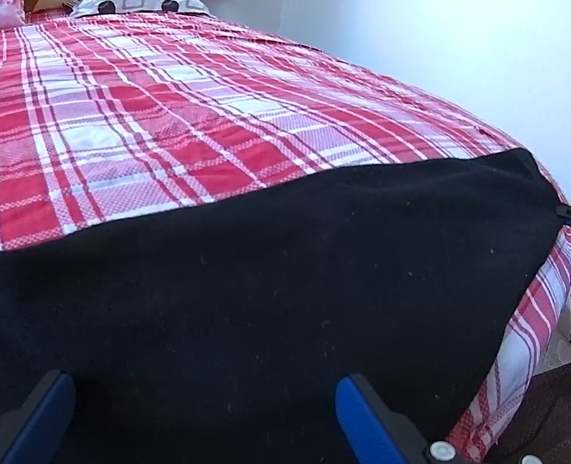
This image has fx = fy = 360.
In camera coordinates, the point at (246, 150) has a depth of 27 centimetres.
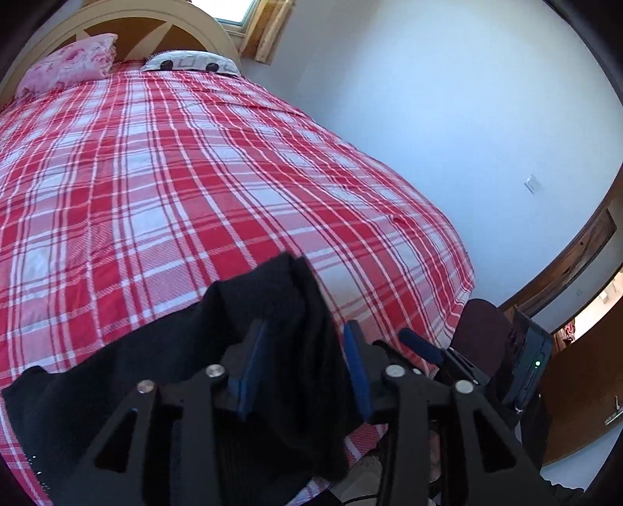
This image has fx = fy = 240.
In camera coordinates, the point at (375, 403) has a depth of 7 centimetres.
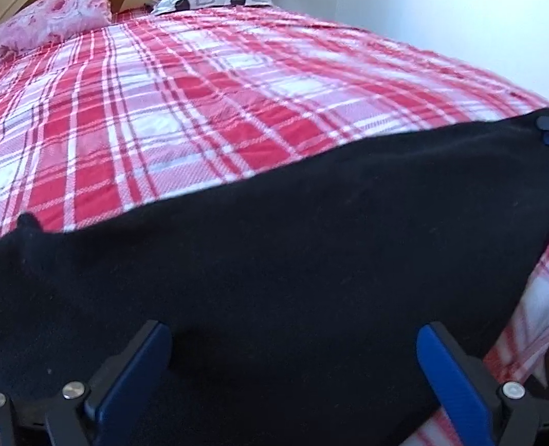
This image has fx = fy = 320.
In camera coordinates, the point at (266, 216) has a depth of 16 centimetres.
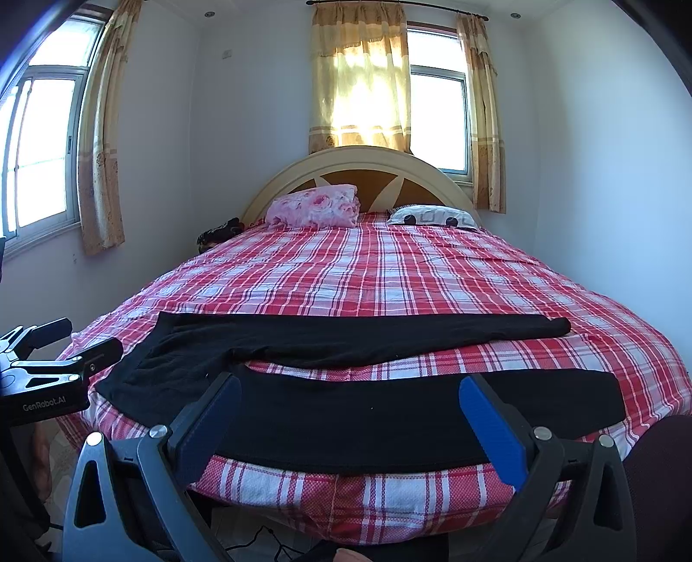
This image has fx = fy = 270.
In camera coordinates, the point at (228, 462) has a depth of 23 centimetres.
